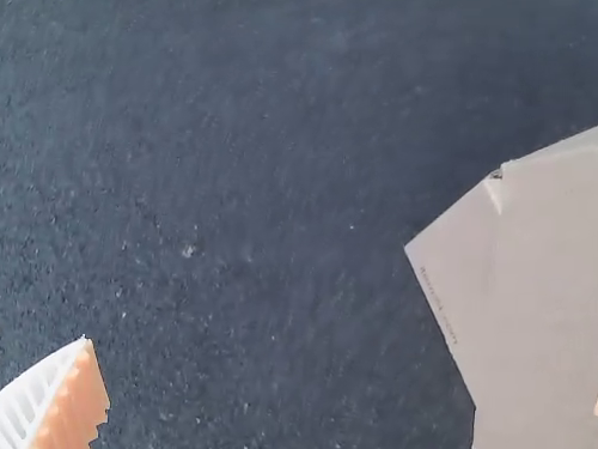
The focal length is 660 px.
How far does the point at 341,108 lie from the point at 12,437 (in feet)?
0.720

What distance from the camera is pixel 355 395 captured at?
0.253m

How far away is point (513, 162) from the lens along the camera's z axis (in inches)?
6.97

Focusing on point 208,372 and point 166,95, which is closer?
point 208,372

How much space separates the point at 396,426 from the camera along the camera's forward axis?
25.1 cm

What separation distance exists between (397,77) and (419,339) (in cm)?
11.8

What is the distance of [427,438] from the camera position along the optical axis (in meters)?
0.251

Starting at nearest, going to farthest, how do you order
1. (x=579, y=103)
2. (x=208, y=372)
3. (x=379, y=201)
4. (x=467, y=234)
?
(x=467, y=234), (x=208, y=372), (x=379, y=201), (x=579, y=103)

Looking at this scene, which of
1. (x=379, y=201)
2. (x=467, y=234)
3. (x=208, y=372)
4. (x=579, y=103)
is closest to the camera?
(x=467, y=234)

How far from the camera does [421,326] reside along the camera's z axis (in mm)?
263

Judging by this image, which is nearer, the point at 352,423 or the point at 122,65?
the point at 352,423

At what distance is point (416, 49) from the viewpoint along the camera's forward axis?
0.981ft

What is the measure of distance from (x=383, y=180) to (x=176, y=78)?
0.101m

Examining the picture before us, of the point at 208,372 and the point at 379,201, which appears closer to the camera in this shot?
the point at 208,372

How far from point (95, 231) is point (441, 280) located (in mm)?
139

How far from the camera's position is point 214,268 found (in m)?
0.259

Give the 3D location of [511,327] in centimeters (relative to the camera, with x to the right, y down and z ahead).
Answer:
(6.7, 3.2, 19.9)

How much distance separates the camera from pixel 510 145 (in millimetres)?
291

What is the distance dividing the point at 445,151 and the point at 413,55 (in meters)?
0.050

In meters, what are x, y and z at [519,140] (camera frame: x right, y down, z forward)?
(0.102, -0.040, 0.293)

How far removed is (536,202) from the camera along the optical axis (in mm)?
169

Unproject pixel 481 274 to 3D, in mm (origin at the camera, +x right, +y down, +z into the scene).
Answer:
(59, 16, 210)
